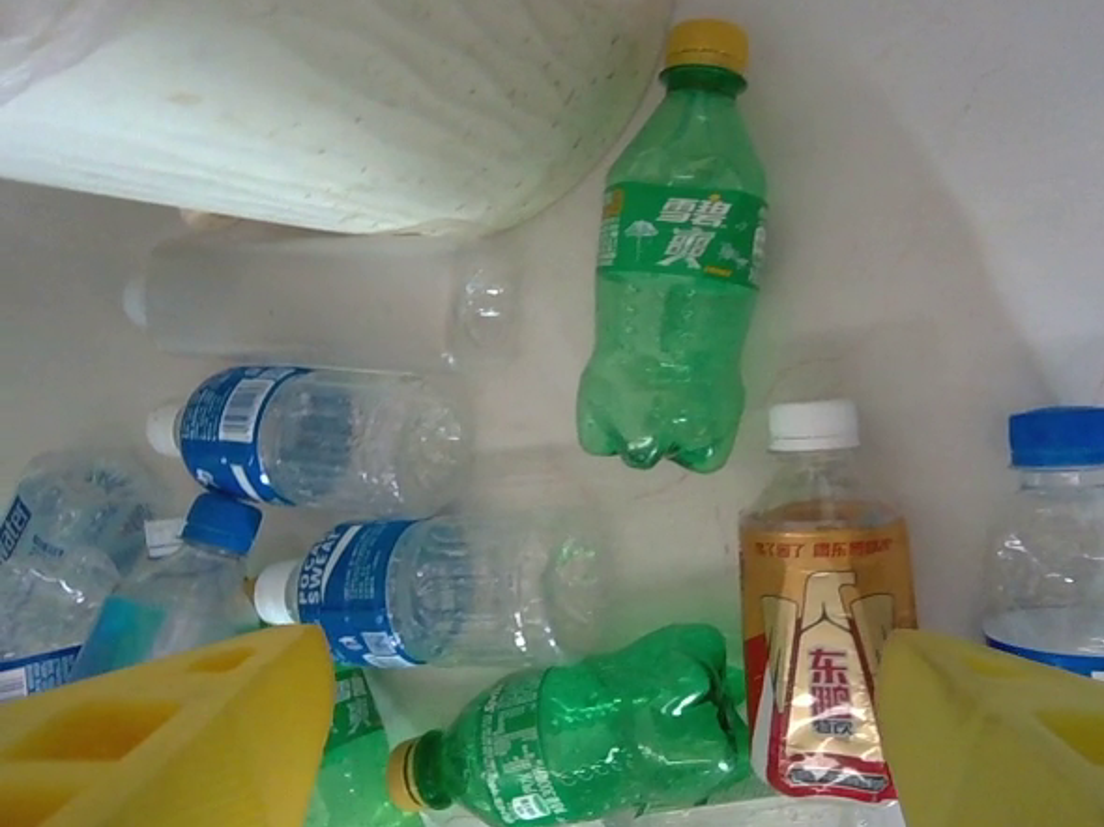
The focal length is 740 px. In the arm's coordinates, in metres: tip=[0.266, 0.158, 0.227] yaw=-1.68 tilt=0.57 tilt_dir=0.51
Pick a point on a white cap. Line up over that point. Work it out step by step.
White cap: at (826, 423)
Going straight down, the gripper lands at: (778, 493)
Error right in the picture ≈ 0.015 m
Error up in the picture ≈ 0.025 m
Picture right, in the arm's axes = (cos(yaw), sin(yaw)) = (cos(-1.68), sin(-1.68)) = (-0.109, -0.994)
Picture up, in the arm's axes = (-sin(yaw), cos(yaw)) = (0.994, -0.109)
Move = error right · picture right + error up · picture up = 0.015 · (-0.109, -0.994) + 0.025 · (0.994, -0.109) = (0.023, -0.018) m
Goal = tip + move = (0.266, 0.158) + (0.023, -0.018) = (0.289, 0.140) m
Distance to move = √(0.023² + (-0.018)²) = 0.029 m
Lined up to begin with (within 0.02 m)? 0.029 ≥ 0.02, so no
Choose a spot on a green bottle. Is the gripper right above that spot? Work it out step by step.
Green bottle: at (625, 728)
Going straight down, the gripper lands at: (778, 493)
Error right in the picture ≈ -0.054 m
Error up in the picture ≈ -0.088 m
Picture right, in the arm's axes = (cos(yaw), sin(yaw)) = (cos(-1.68), sin(-1.68)) = (-0.109, -0.994)
Picture up, in the arm's axes = (-sin(yaw), cos(yaw)) = (0.994, -0.109)
Move = error right · picture right + error up · picture up = -0.054 · (-0.109, -0.994) + (-0.088) · (0.994, -0.109) = (-0.082, 0.063) m
Goal = tip + move = (0.266, 0.158) + (-0.082, 0.063) = (0.184, 0.221) m
Distance to move = √((-0.082)² + 0.063²) = 0.103 m
Lined up (within 0.02 m)? 0.103 ≥ 0.02, so no
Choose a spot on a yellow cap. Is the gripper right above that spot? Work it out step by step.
Yellow cap: at (717, 43)
Going straight down, the gripper lands at: (778, 493)
Error right in the picture ≈ -0.021 m
Error up in the picture ≈ 0.159 m
Picture right, in the arm's axes = (cos(yaw), sin(yaw)) = (cos(-1.68), sin(-1.68)) = (-0.109, -0.994)
Picture up, in the arm's axes = (-sin(yaw), cos(yaw)) = (0.994, -0.109)
Move = error right · picture right + error up · picture up = -0.021 · (-0.109, -0.994) + 0.159 · (0.994, -0.109) = (0.160, 0.004) m
Goal = tip + move = (0.266, 0.158) + (0.160, 0.004) = (0.426, 0.162) m
Distance to move = √(0.160² + 0.004²) = 0.160 m
Lined up (within 0.02 m)? 0.160 ≥ 0.02, so no
